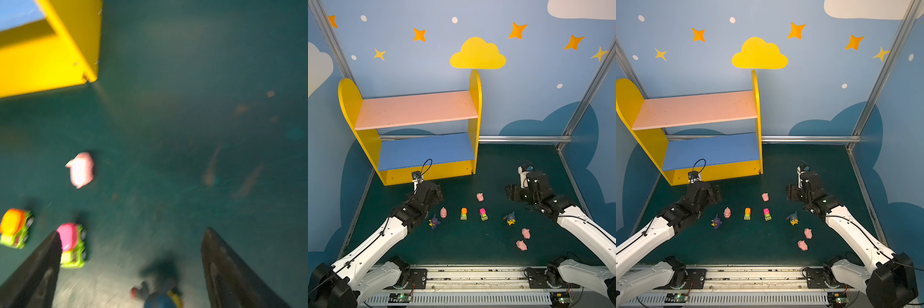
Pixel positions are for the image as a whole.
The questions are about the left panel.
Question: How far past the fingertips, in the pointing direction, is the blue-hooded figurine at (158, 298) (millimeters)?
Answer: 31 mm

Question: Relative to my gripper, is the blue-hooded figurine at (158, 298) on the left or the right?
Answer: right

